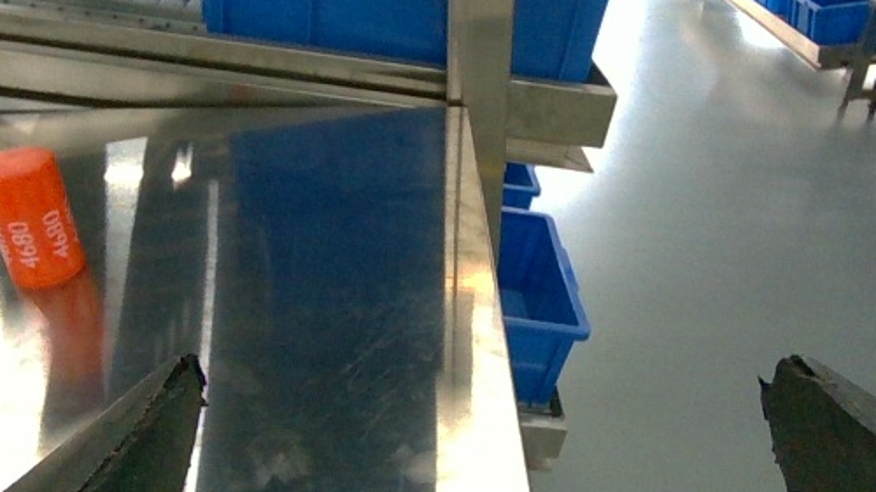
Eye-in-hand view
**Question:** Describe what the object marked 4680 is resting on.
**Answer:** The object marked 4680 is on a dark, shiny flat surface.

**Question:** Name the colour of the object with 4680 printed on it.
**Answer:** The object with 4680 printed on it is orange.

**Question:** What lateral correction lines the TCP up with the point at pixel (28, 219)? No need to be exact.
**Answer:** left 26 cm

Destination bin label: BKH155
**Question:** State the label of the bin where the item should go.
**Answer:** The item should go in the bin labelled BKH155.

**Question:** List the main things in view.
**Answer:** Orange object marked 4680, dark shiny surface, metal frame, blue bins, grey floor, black gripper fingers

